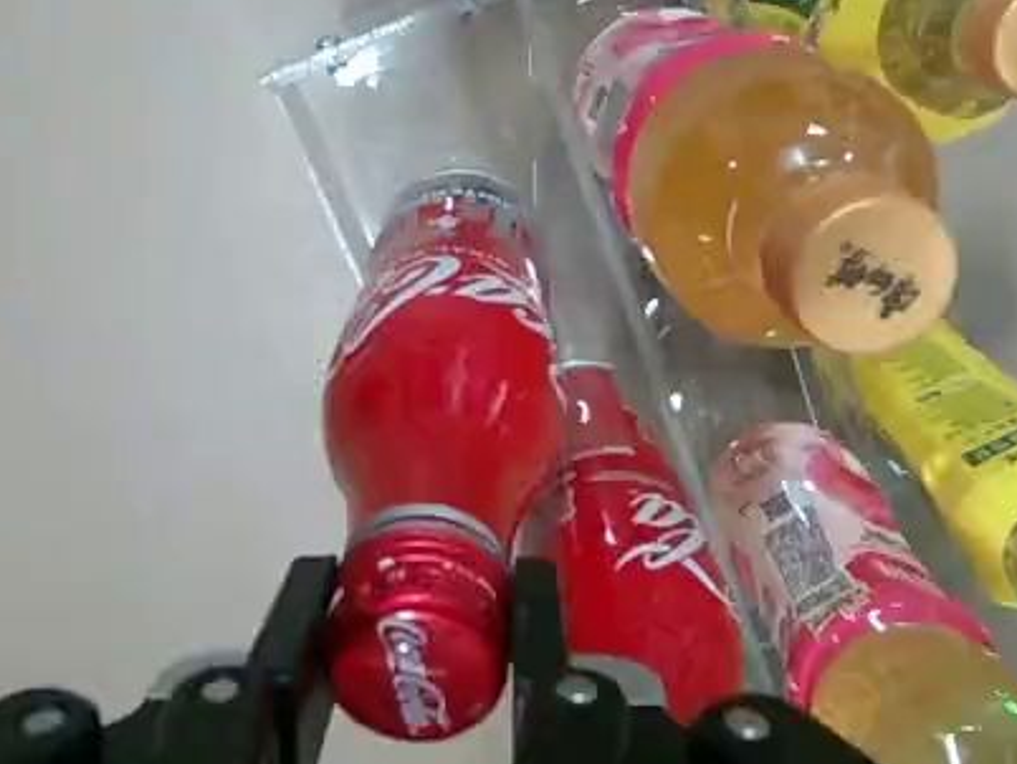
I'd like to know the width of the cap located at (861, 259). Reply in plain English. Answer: The span of the cap located at (861, 259) from edge to edge is 3.3 centimetres.
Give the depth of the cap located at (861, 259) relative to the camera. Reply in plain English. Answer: From the viewpoint of this photo, the cap located at (861, 259) is 16.5 centimetres away.
